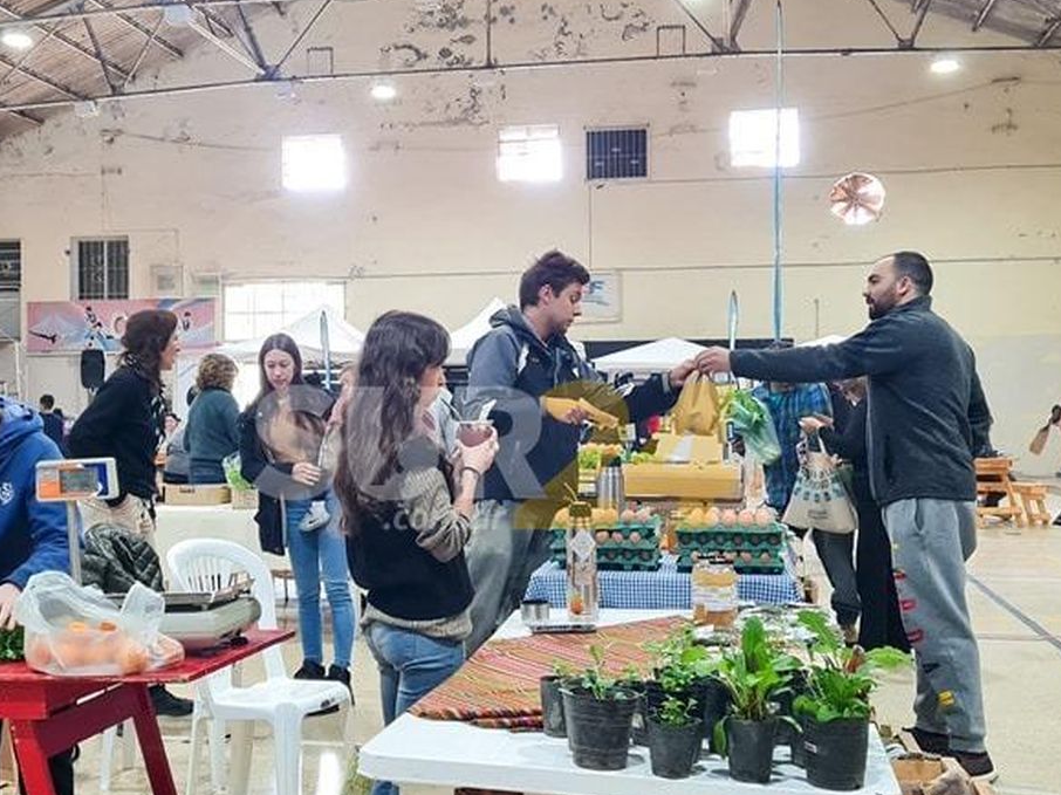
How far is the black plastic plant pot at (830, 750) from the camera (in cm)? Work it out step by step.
Endpoints: (840, 717), (840, 792)
Real size ~ 10.1 cm
Size in the image = 792 - 717 = 75 px
Focal length ~ 1180 px
Distance from the camera = focal length * real size / size in the image = 1180 * 10.1 / 75 = 158.9 cm
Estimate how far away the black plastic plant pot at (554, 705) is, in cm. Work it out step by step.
Endpoints: (550, 674), (556, 737)
Real size ~ 9.9 cm
Size in the image = sqrt((556 - 550)**2 + (737 - 674)**2) = 63 px
Distance from the camera = focal length * real size / size in the image = 1180 * 9.9 / 63 = 185.4 cm
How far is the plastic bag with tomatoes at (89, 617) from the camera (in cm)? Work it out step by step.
Endpoints: (23, 651), (184, 652)
Real size ~ 30.5 cm
Size in the image = sqrt((184 - 23)**2 + (652 - 651)**2) = 161 px
Distance from the camera = focal length * real size / size in the image = 1180 * 30.5 / 161 = 223.5 cm
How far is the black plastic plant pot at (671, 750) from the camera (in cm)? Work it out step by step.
Endpoints: (675, 723), (675, 779)
Real size ~ 8.0 cm
Size in the image = 779 - 723 = 56 px
Distance from the camera = focal length * real size / size in the image = 1180 * 8.0 / 56 = 168.6 cm
